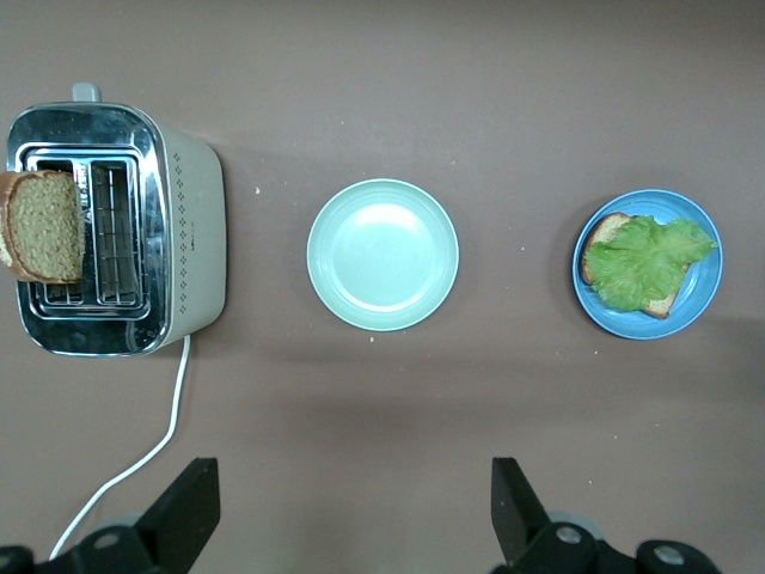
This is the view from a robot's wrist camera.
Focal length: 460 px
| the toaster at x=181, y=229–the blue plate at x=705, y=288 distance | 65.2cm |
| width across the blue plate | 19.8cm |
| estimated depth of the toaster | 47.8cm |
